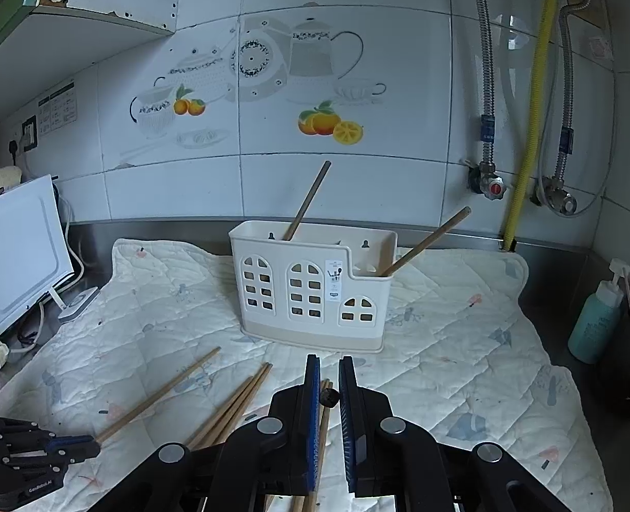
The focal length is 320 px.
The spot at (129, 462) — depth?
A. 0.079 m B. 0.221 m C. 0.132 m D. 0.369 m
B.
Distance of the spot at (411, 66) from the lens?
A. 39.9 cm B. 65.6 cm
A.
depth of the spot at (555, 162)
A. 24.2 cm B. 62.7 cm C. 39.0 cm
C.
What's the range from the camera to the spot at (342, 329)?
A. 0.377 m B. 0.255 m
A.
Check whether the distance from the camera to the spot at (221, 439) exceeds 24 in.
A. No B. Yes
A.
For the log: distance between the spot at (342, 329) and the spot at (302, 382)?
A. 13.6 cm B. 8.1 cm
B.
